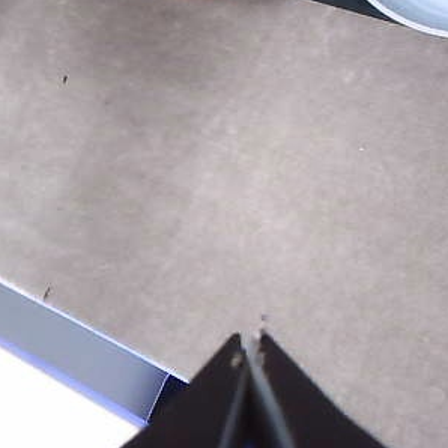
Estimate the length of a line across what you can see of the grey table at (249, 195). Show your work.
Actual span ≈ 24.8 cm
Endpoints: (185, 374), (318, 5)
Apparent span = √((318 - 185)² + (374 - 5)²) = 392 px
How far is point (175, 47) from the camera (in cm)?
46.7
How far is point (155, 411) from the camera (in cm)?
46.8
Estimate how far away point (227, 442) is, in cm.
9.4
